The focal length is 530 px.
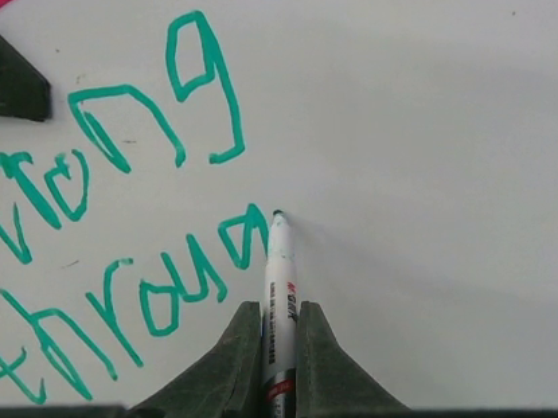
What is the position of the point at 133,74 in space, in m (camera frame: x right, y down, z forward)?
(-0.047, -0.044, 0.178)

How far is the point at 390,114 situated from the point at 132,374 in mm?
148

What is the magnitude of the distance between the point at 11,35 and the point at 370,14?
115 millimetres

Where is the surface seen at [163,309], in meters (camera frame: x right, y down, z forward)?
(-0.046, 0.040, 0.210)

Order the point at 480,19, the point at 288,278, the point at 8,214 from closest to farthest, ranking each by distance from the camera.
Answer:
the point at 288,278
the point at 480,19
the point at 8,214

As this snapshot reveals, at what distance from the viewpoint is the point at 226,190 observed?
19.2 cm

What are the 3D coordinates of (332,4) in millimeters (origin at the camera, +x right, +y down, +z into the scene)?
(17, -64, 171)

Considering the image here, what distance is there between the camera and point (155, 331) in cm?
21.4

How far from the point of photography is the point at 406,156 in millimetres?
190

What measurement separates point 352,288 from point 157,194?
0.083 metres

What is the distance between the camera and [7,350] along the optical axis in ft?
0.715

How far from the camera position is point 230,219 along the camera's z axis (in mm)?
196

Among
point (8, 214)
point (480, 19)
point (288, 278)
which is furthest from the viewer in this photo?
point (8, 214)

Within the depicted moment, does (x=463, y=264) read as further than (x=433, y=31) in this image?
Yes

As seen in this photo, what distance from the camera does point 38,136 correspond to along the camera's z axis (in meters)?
0.187

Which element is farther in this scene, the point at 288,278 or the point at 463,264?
the point at 463,264

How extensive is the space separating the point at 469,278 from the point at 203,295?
0.350 ft

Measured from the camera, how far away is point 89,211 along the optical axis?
0.643 feet

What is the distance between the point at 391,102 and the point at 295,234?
59 millimetres

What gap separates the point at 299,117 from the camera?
0.603ft

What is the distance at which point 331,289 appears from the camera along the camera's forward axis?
0.687 feet

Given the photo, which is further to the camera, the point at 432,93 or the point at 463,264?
the point at 463,264
